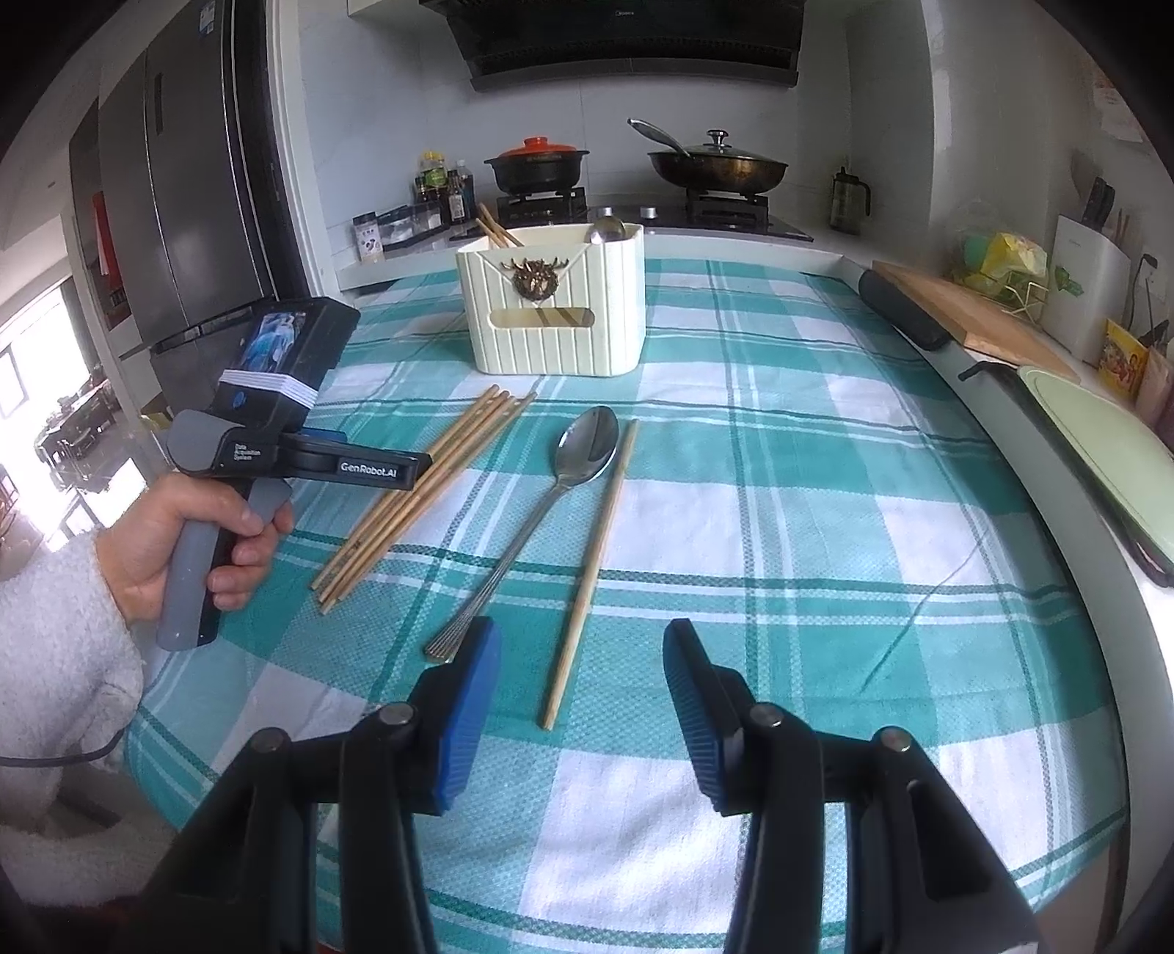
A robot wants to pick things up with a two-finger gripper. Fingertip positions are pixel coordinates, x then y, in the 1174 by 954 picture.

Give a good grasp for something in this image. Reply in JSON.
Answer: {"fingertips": [[555, 437], [624, 464]]}

